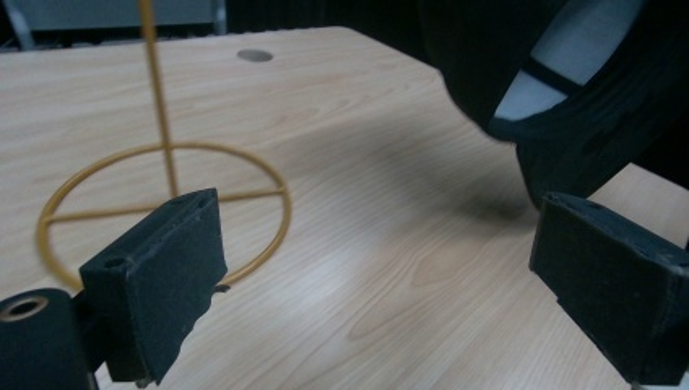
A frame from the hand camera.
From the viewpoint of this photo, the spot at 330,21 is 153.1 centimeters away.
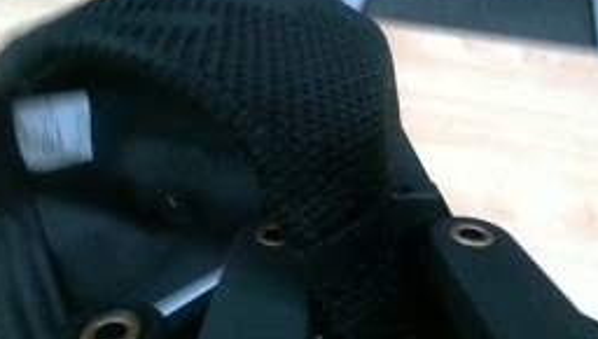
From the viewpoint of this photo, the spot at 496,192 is 33.6 centimeters away.
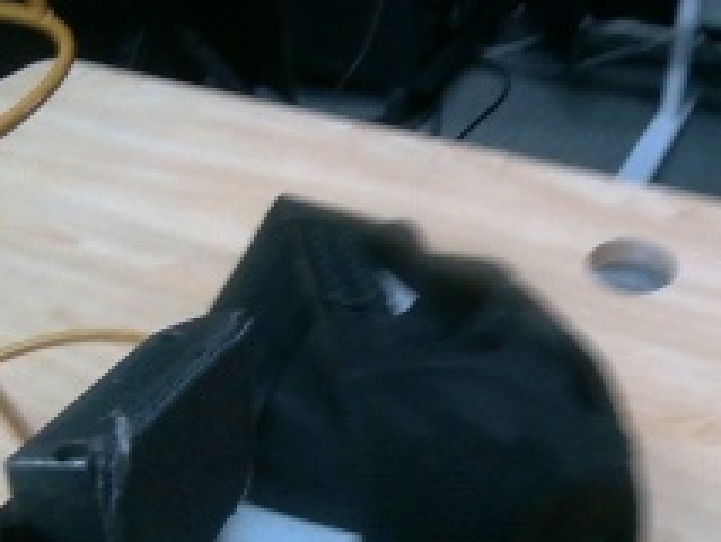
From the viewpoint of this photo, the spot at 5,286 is 45.7 centimeters away.
